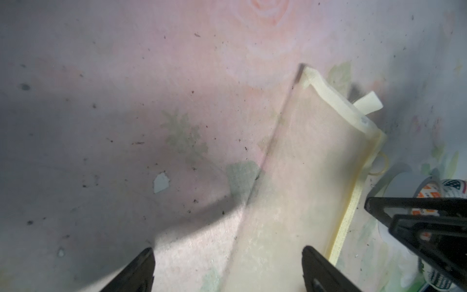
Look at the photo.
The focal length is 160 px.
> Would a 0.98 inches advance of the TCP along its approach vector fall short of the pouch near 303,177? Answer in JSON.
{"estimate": true}
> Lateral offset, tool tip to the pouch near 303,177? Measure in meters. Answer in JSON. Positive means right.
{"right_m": 0.067}
